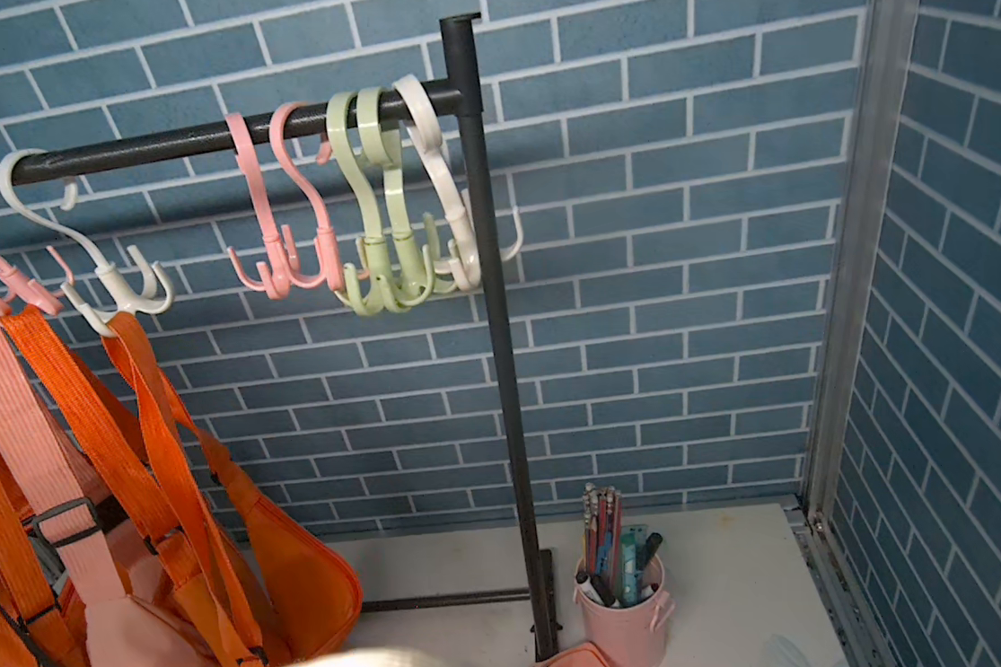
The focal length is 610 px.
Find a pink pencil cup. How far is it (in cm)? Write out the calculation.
Pixel: (628, 630)
Edges: (592, 642), (674, 604)
Size in pixels = √((674 − 592)² + (642 − 604)²) = 90 px
True size ≈ 9.6 cm
Distance from the camera = focal length × true size / size in pixels = 610 × 9.6 / 90 = 65.1 cm
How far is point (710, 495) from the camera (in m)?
0.887
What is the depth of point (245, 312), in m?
0.767
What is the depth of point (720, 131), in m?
0.621
